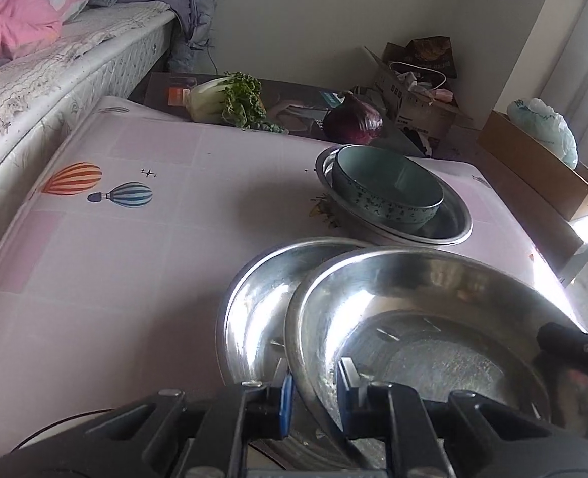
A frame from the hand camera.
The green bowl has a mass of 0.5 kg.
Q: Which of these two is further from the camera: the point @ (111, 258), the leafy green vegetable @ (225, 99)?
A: leafy green vegetable
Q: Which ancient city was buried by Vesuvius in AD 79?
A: Pompeii
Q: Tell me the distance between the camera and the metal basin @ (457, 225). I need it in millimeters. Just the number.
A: 357
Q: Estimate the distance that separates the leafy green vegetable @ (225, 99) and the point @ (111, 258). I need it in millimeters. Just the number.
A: 359
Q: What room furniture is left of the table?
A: Bed
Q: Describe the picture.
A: A gripper is over a pale pink table with shiny metal bowls and a green bowl, with vegetables, cardboard boxes and a bed beyond.
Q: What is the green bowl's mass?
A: The green bowl's mass is 0.5 kg.
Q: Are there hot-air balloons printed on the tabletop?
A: Yes, there are.
